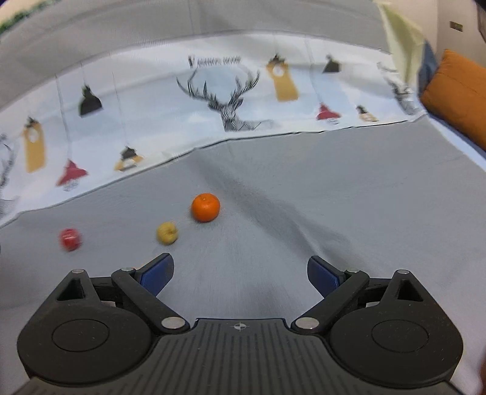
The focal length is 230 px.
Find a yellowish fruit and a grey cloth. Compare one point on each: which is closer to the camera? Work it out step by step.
Yellowish fruit: at (167, 233), depth ≈ 25.3 cm
Grey cloth: at (378, 200), depth ≈ 28.3 cm
Comparison: 25.3 < 28.3
Closer to the camera: yellowish fruit
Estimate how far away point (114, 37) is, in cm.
32.4
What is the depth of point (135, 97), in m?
0.394
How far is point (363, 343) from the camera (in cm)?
4.4
